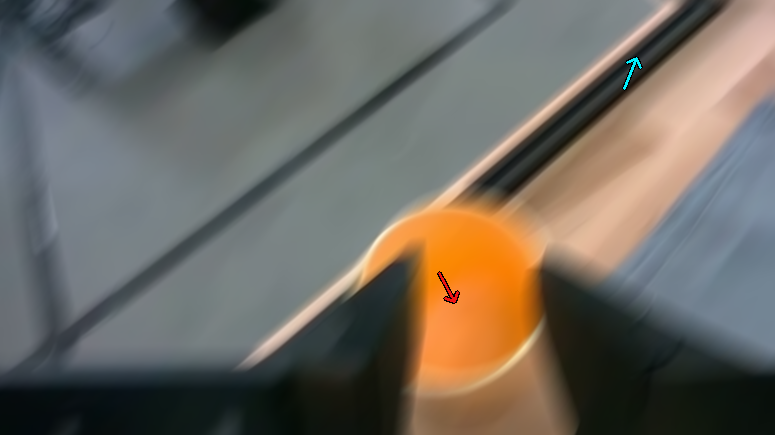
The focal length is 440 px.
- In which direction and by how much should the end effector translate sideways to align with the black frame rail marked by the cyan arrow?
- Best guess: 15.6 centimeters right.
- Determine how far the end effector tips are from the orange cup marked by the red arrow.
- Around 17.4 centimeters, I'd say.
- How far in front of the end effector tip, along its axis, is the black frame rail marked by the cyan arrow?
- Close to 28.6 centimeters.
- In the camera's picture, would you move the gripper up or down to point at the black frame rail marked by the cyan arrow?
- Head up to aim at the black frame rail marked by the cyan arrow.
